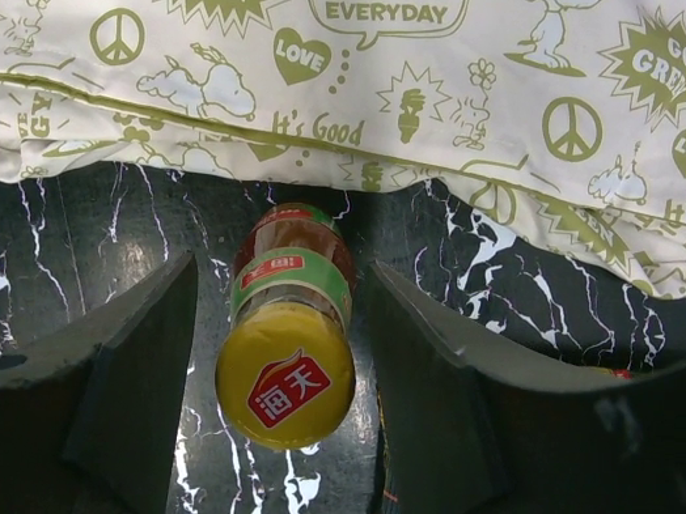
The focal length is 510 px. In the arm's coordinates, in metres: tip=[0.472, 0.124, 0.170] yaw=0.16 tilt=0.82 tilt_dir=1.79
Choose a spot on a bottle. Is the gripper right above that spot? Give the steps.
Bottle: at (286, 365)
Spot straight below the gripper: (275, 273)
Gap right in the image ≈ 0.005 m
Gap up in the image ≈ -0.015 m
Image right, in the arm's axes = (cos(yaw), sin(yaw)) = (cos(0.16), sin(0.16)) = (0.987, 0.159)
Image up, in the arm's axes = (-sin(yaw), cos(yaw)) = (-0.159, 0.987)
Move = gap right × image right + gap up × image up = 0.005 × (0.987, 0.159) + (-0.015) × (-0.159, 0.987) = (0.007, -0.014) m
New position = tip + move = (0.472, 0.124) + (0.007, -0.014) = (0.479, 0.110) m
Distance to move = √(0.007² + (-0.014)²) = 0.016 m
Lined up (within 0.02 m)? 0.016 < 0.02, so yes
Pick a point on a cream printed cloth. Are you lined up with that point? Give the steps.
Cream printed cloth: at (361, 38)
Spot straight below the gripper: (275, 273)
Gap right in the image ≈ 0.035 m
Gap up in the image ≈ 0.095 m
Image right, in the arm's axes = (cos(yaw), sin(yaw)) = (cos(0.16), sin(0.16)) = (0.987, 0.159)
Image up, in the arm's axes = (-sin(yaw), cos(yaw)) = (-0.159, 0.987)
Move = gap right × image right + gap up × image up = 0.035 × (0.987, 0.159) + 0.095 × (-0.159, 0.987) = (0.019, 0.099) m
New position = tip + move = (0.472, 0.124) + (0.019, 0.099) = (0.491, 0.223) m
Distance to move = √(0.019² + 0.099²) = 0.101 m
Lined up (within 0.02 m)? 0.101 ≥ 0.02, so no
